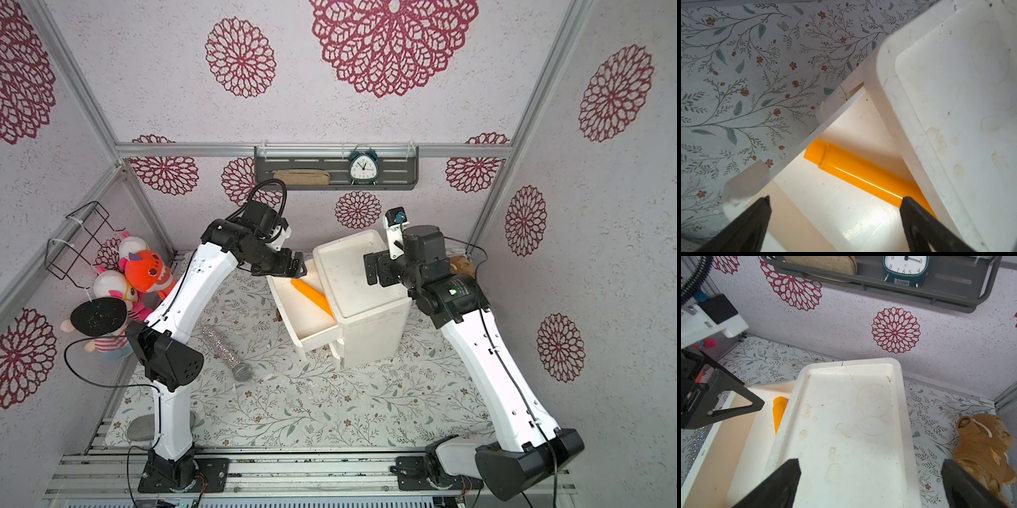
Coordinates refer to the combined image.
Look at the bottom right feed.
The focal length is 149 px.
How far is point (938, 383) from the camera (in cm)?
61.6
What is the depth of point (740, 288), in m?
0.563
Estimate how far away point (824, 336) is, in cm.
62.3
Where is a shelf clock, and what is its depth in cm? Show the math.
Position in the image: (904, 267)
Edges: (883, 270), (927, 270)
Size in the image = 927 - 883 = 44 px
Actual size: about 8.0 cm
Depth = focal length * actual size / size in the image = 149 * 8.0 / 44 = 27.1 cm
